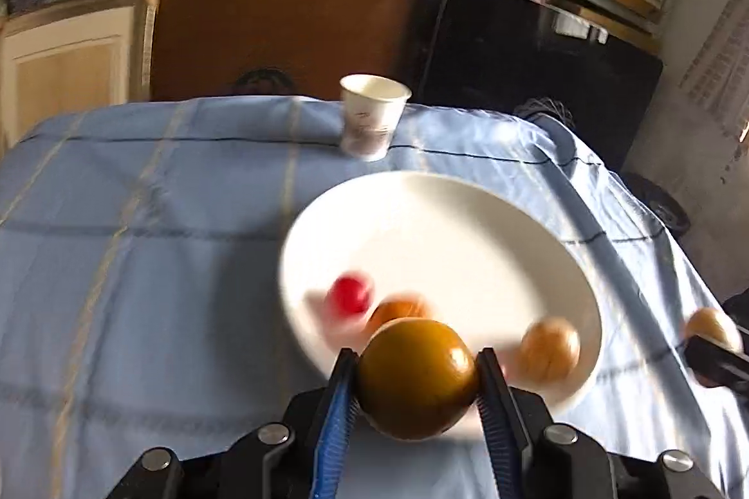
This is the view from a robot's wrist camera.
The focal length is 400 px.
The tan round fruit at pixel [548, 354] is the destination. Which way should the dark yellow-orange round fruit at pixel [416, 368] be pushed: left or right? right
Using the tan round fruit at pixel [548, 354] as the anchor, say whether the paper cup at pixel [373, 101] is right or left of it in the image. left
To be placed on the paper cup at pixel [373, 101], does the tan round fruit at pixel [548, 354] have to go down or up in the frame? up
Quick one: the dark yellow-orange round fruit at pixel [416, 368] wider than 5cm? No.
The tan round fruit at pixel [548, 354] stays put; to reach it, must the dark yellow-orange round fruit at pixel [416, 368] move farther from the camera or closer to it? farther
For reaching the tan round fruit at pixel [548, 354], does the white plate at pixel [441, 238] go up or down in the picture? down
